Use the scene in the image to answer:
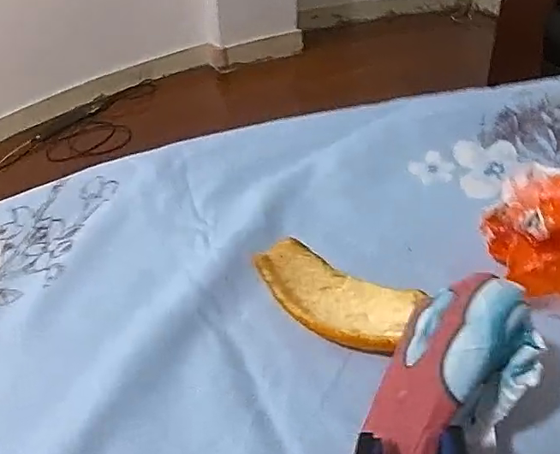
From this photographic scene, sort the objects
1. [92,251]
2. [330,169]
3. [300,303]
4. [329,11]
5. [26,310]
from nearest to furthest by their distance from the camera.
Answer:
[300,303] → [26,310] → [92,251] → [330,169] → [329,11]

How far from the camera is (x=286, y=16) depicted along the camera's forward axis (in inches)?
65.52

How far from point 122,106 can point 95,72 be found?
0.558 feet

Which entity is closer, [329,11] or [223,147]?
[223,147]

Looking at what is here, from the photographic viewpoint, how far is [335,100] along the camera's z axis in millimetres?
1466

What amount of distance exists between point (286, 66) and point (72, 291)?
5.163 ft

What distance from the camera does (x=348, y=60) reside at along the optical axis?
5.568 feet

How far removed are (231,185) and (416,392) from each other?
15.2cm

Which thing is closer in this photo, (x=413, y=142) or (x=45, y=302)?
(x=45, y=302)

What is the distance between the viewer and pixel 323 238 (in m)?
0.220

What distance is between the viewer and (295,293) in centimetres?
17.9

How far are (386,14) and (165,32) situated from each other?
95.5 cm

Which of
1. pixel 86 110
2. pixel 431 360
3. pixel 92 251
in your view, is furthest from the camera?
pixel 86 110

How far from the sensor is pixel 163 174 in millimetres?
254

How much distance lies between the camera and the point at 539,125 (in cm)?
27.3

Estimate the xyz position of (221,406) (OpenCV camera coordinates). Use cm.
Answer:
(-2.1, 5.7, 16.3)

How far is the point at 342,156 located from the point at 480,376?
0.524ft

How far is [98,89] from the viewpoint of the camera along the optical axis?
158.5cm

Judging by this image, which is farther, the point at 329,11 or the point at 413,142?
the point at 329,11

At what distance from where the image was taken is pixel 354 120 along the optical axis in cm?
27.6

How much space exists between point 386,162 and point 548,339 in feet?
0.394

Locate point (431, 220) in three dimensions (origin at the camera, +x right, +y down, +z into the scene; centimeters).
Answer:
(6.6, -0.4, 22.4)

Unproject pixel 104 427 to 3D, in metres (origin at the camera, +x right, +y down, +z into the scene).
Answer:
(-0.061, 0.063, 0.159)
